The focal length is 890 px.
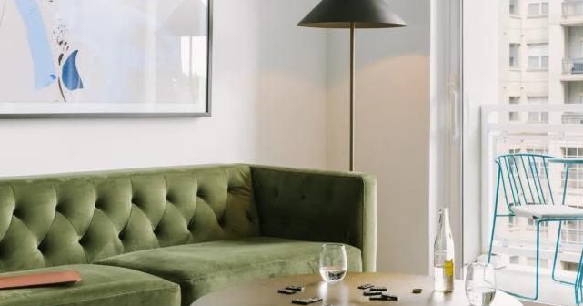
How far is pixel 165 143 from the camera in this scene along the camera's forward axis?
4.02 meters

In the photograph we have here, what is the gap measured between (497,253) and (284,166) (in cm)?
111

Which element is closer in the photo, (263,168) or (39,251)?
(39,251)

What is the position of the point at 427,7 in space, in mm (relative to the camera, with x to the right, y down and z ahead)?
(650, -696, 4254)

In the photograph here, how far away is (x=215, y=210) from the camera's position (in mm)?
3842

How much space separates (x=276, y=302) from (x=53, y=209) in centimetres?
124

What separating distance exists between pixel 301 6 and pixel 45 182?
5.85 feet

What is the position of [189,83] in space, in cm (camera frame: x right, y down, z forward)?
(-45, -31, 405)

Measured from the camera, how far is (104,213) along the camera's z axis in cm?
347

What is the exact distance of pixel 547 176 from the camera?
397 centimetres

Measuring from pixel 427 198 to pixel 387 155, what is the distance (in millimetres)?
327

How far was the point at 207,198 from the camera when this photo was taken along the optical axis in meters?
3.84

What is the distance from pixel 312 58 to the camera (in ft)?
15.2

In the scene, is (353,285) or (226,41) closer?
(353,285)

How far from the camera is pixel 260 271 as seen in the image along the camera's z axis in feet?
10.5

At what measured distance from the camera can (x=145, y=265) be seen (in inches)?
122

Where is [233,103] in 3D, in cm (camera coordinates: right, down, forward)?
(-27, -23, 428)

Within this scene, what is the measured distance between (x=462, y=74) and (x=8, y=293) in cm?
246

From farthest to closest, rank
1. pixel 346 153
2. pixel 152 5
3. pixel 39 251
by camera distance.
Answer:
pixel 346 153 → pixel 152 5 → pixel 39 251

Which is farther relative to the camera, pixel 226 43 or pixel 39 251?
pixel 226 43

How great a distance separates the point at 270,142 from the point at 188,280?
5.18 ft

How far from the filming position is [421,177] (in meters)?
4.29

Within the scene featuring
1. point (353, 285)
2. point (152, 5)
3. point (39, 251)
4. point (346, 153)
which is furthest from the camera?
point (346, 153)
